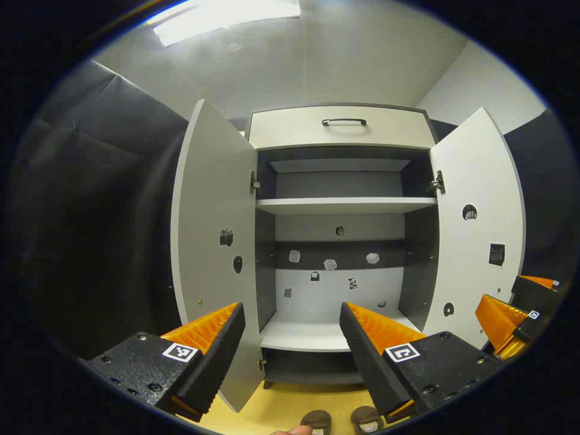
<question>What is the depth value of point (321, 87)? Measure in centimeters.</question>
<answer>The depth is 165.9 centimeters.</answer>
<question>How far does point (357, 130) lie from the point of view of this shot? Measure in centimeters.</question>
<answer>42.3 centimeters.</answer>
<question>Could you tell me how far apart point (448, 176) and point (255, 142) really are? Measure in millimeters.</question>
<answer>About 483 millimeters.</answer>
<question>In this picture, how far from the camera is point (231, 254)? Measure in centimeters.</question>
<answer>Maybe 34.3 centimeters.</answer>
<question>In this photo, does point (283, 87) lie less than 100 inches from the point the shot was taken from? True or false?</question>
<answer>True</answer>
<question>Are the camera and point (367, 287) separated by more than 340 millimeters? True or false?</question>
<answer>True</answer>
